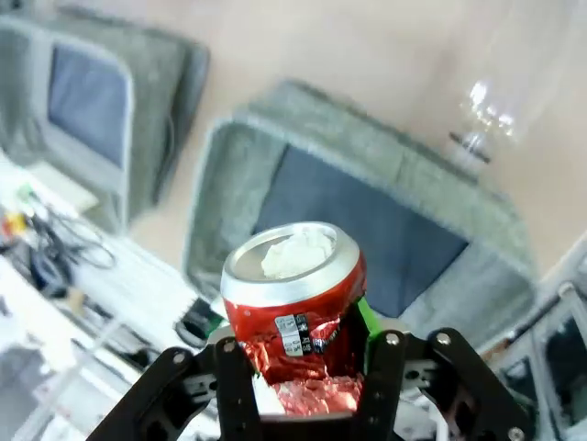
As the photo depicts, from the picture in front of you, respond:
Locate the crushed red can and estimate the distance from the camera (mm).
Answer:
[296,304], 115 mm

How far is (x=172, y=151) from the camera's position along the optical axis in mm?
343

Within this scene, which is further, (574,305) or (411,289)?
(574,305)

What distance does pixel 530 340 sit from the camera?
3.978 ft

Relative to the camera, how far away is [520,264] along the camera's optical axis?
192mm

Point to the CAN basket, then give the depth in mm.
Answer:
[238,175], 315 mm

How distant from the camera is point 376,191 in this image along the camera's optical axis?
31.7cm

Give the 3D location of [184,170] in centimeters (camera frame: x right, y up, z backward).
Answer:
(-12.8, 6.6, -37.3)

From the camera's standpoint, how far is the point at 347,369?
0.124 metres

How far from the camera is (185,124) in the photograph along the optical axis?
336 millimetres

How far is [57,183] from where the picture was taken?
367 millimetres

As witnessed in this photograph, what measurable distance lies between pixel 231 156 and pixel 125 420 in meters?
0.240

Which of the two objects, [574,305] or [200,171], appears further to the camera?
[574,305]

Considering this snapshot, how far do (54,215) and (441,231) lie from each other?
87.1 centimetres

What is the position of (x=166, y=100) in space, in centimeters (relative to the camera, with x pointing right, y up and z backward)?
(-11.5, 11.4, -27.3)

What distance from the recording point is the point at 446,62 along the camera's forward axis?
0.243 m

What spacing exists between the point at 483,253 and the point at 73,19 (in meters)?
0.498

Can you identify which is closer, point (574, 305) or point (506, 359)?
point (574, 305)

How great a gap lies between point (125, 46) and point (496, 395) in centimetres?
32.0
